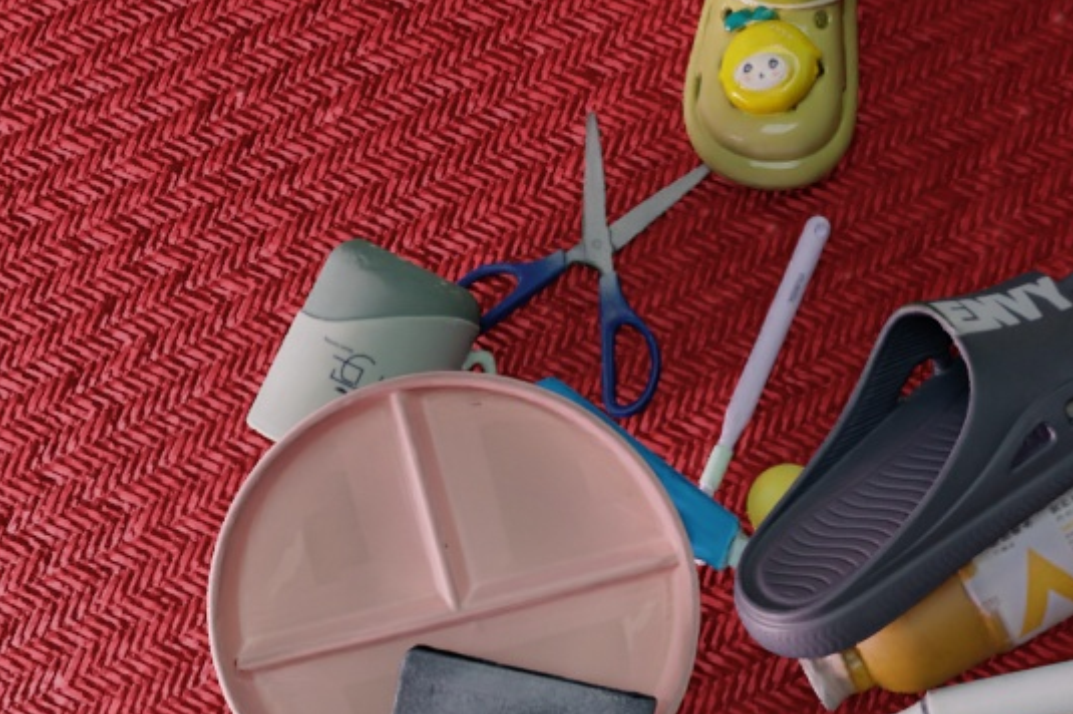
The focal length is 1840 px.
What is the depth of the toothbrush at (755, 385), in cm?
92.7
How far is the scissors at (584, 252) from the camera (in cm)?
95.7
